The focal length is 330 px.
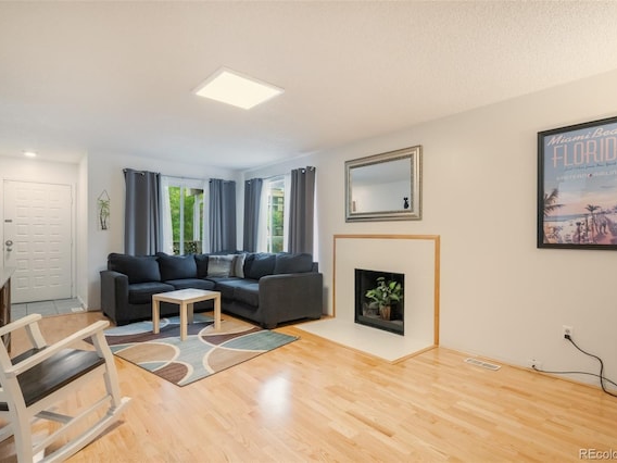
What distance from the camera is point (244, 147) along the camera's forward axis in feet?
15.1

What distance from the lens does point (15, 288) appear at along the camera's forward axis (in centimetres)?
527

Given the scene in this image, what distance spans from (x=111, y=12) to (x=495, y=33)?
85.0 inches

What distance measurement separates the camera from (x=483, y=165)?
317 cm

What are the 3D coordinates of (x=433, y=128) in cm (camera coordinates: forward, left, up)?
(354, -131, 108)

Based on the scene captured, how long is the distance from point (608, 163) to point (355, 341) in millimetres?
2613

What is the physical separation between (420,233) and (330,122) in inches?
60.8

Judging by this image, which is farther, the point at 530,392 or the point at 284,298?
the point at 284,298

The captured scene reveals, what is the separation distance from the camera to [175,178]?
5661 millimetres

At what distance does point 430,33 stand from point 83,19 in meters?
1.96

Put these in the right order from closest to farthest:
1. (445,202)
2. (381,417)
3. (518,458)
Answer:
(518,458) → (381,417) → (445,202)

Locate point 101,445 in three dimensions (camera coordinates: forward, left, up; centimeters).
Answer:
(180, 113, -116)

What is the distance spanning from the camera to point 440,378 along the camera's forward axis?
106 inches

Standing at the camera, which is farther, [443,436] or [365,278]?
[365,278]

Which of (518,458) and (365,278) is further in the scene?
(365,278)

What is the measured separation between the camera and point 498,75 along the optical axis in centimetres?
253

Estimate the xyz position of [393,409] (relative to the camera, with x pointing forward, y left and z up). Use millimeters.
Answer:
(2213, -559, -1170)

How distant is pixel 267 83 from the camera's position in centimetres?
260

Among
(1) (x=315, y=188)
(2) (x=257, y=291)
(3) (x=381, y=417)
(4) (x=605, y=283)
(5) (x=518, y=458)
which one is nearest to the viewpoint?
(5) (x=518, y=458)

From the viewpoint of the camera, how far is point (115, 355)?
310cm

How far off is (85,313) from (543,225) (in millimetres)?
5619

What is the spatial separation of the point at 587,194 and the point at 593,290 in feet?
2.41

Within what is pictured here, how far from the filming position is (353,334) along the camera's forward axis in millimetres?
3847
